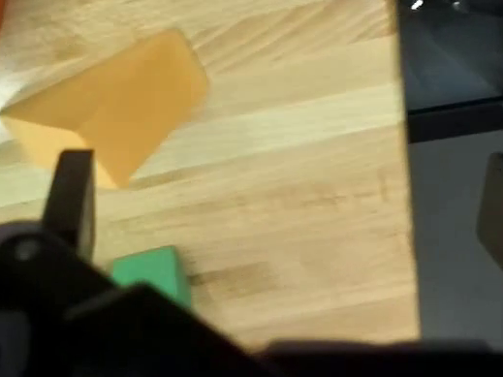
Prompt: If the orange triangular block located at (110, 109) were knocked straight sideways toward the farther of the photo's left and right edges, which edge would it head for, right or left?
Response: right

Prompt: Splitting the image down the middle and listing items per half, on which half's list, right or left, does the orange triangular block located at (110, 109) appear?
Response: left

